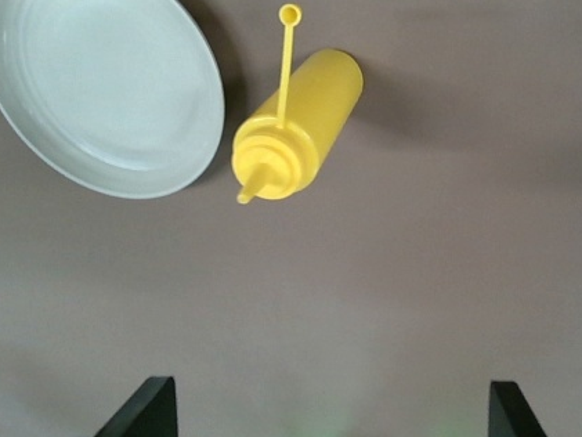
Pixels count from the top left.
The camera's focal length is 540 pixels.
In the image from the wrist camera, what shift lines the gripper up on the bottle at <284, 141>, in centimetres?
3.4 cm to the left, 7.5 cm up
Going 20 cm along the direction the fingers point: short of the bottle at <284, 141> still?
no
